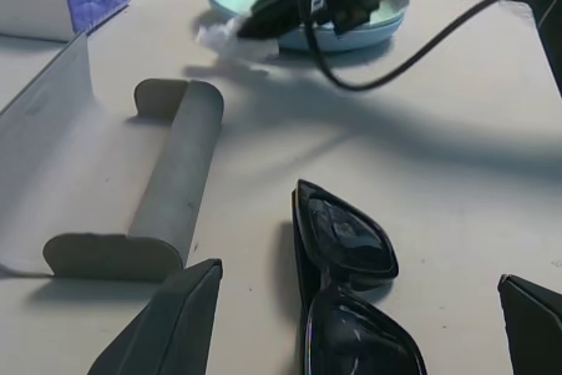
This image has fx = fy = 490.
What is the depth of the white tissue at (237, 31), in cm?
39.9
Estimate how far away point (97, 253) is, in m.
0.237
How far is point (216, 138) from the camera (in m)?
0.342
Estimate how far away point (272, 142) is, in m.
0.352
